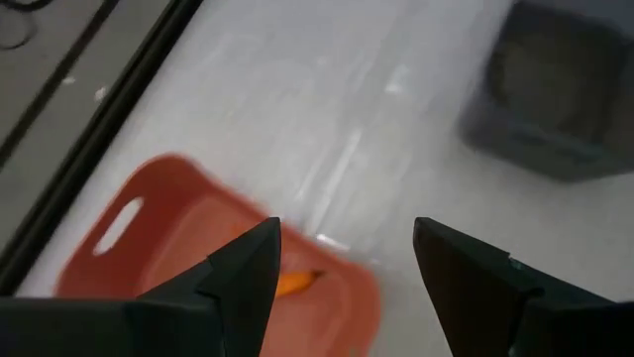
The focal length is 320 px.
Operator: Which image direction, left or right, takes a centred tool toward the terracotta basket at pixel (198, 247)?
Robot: Left.
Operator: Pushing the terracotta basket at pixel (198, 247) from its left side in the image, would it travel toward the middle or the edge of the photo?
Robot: The middle.
